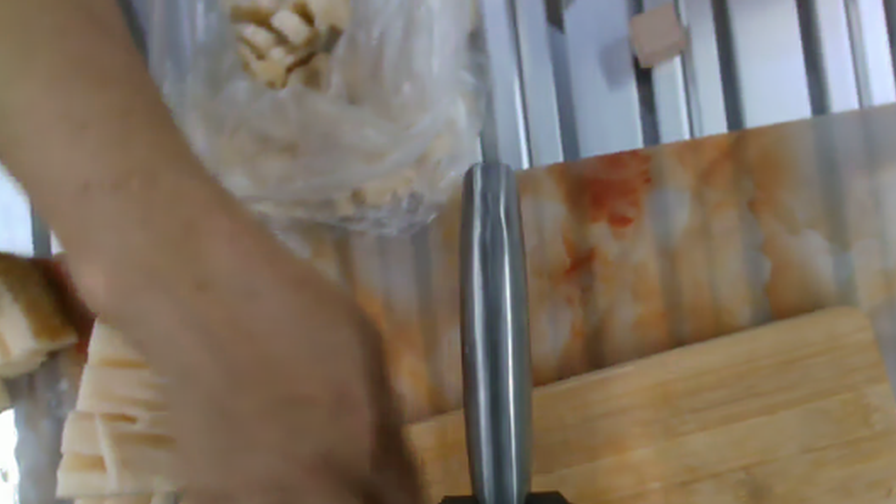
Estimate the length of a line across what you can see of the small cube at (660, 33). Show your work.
Actual size ≈ 2.3 cm
Edges: (633, 45), (680, 26)
Apparent size = √((680 − 633)² + (45 − 26)²) = 51 px
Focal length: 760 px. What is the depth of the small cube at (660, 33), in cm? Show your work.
Depth = focal length × actual size / apparent size = 760 × 2.3 / 51 = 34.3 cm
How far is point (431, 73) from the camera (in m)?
0.332
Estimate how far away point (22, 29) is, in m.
0.222
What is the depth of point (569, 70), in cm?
38.4
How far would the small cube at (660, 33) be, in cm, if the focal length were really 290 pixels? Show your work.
Depth = focal length × actual size / apparent size = 290 × 2.3 / 51 = 13.1 cm
